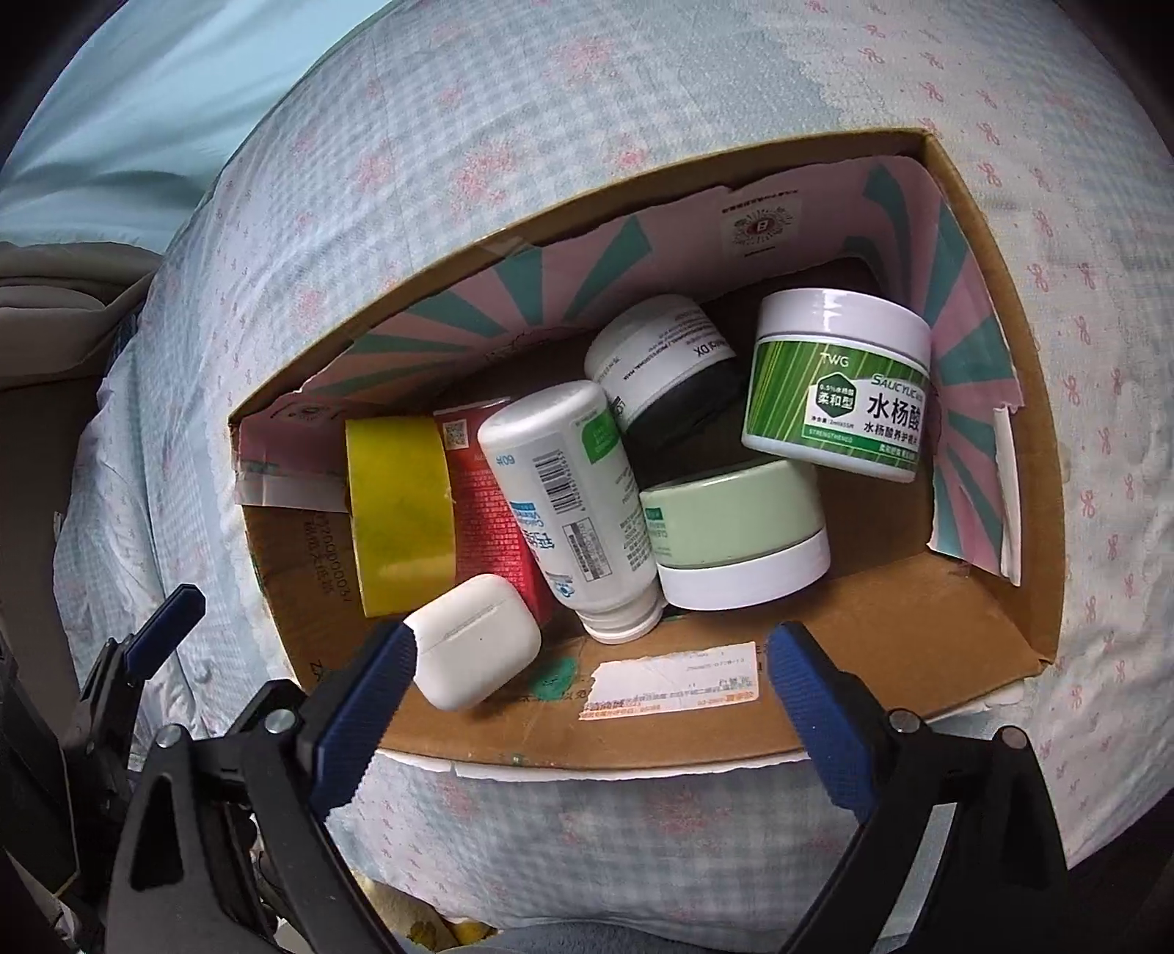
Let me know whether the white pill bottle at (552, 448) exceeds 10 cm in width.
no

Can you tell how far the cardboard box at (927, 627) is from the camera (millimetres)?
118 mm

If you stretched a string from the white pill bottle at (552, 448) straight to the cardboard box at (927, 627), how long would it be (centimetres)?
14.4 cm

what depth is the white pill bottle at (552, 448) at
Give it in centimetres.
14.4 cm

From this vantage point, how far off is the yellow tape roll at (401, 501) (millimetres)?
165 mm

